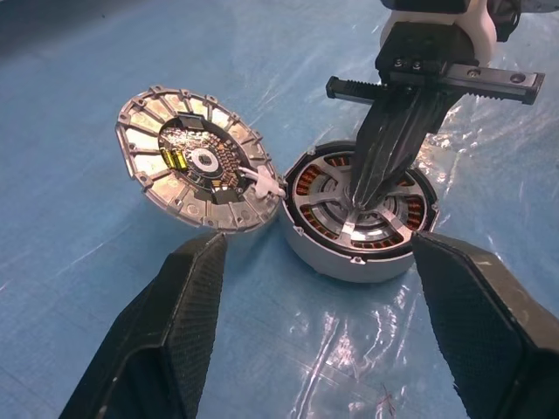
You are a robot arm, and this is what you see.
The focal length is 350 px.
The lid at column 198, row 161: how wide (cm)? 9.2 centimeters wide.
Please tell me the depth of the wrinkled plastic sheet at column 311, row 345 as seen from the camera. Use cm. Around 18.6 centimeters.
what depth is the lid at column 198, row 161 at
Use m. 0.177 meters.
